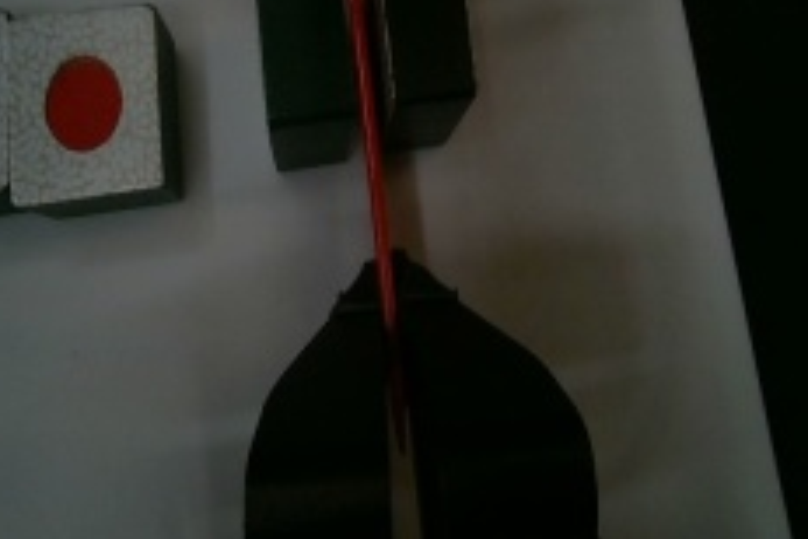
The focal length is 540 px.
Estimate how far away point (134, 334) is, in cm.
14.1
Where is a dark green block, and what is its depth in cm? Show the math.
Position in the image: (306, 57)
Endpoints: (265, 53), (348, 46)
Apparent size = √((348 − 265)² + (53 − 46)²) = 83 px
True size ≈ 1.8 cm
Distance = focal length × true size ÷ apparent size = 540 × 1.8 ÷ 83 = 11.7 cm
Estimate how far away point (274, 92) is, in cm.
11.3
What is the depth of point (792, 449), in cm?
14.7
